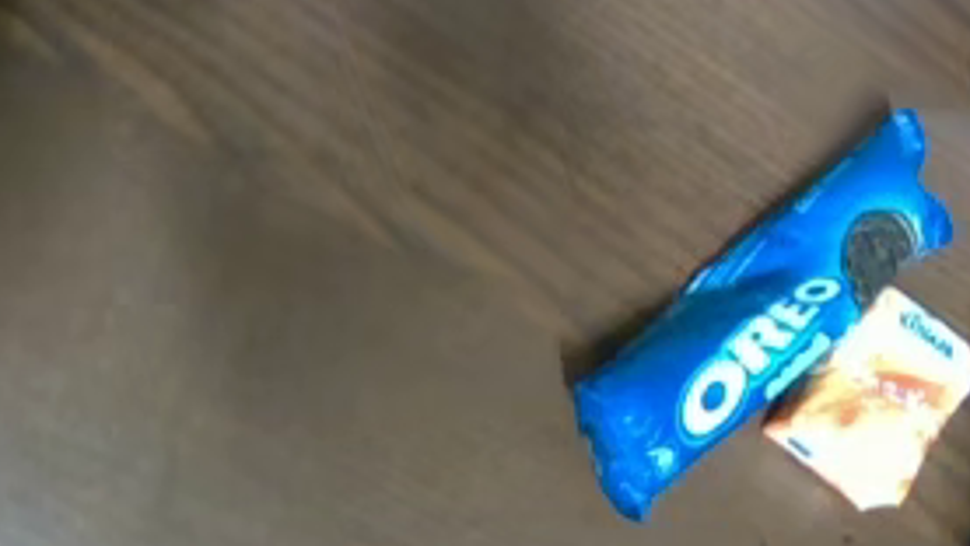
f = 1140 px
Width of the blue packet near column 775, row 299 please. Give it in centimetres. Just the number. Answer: 5.6
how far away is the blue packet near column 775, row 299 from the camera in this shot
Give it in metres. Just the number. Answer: 0.414
